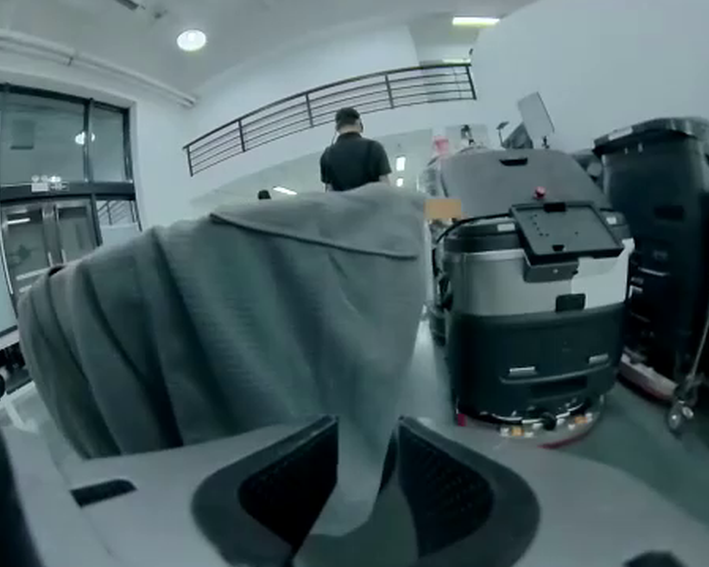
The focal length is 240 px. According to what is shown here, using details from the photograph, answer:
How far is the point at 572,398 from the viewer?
50.3cm

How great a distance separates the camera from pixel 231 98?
13.893 ft

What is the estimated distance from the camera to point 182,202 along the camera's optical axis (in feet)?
15.067

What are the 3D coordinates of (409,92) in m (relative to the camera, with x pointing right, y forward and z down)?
(0.960, 3.684, -3.490)

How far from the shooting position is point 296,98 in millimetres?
4002

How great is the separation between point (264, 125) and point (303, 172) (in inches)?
52.98

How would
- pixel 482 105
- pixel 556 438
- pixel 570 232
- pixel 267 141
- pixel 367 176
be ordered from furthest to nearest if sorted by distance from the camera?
pixel 267 141, pixel 482 105, pixel 367 176, pixel 556 438, pixel 570 232

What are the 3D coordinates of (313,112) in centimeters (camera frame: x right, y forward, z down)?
(-79.2, 404.4, -324.5)

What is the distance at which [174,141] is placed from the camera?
427.1cm

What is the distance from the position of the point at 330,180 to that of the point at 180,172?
515.6cm

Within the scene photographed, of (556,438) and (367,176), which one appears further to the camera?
(367,176)

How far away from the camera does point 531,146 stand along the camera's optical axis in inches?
74.50

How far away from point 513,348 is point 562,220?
34.7 centimetres

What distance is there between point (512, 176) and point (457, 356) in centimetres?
59.5

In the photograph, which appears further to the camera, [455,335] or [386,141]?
[386,141]

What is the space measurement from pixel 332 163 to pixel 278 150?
353.4 cm

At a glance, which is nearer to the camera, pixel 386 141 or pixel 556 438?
pixel 556 438

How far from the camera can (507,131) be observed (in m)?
2.451

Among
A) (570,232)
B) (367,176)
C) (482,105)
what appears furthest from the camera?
(482,105)

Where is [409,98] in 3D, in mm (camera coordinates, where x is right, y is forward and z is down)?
(960, 3719, -3367)

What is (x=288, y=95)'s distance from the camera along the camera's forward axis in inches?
159.47

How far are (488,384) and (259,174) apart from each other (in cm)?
533.7

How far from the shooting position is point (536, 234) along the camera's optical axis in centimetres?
45.9
